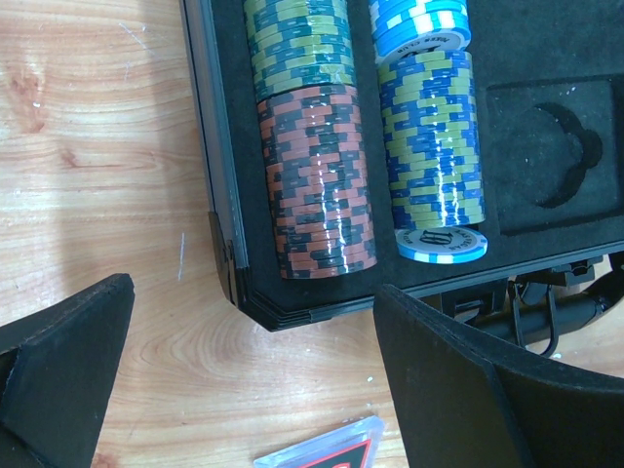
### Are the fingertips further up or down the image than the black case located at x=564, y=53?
down

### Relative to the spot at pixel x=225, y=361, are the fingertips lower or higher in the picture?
higher

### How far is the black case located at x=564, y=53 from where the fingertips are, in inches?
about 7.1 in

